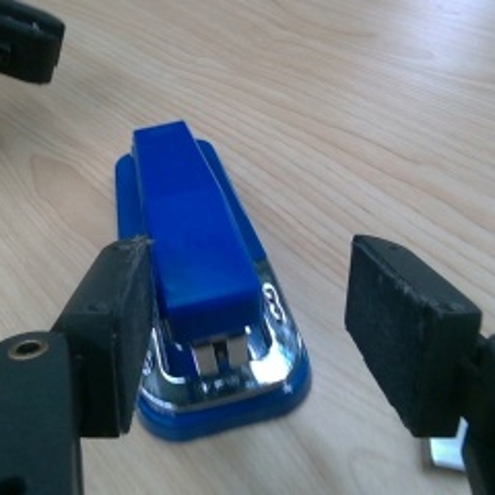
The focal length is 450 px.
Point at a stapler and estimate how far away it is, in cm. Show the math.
Pixel: (227, 368)
Edges: (197, 140), (228, 427)
Size in pixels = sqrt((228 - 197)**2 + (427 - 140)**2) = 289 px
Actual size ~ 9.5 cm
Depth = focal length * actual size / size in pixels = 450 * 9.5 / 289 = 14.8 cm
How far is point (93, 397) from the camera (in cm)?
7.3
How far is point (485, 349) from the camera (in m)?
0.070
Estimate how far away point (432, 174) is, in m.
0.206
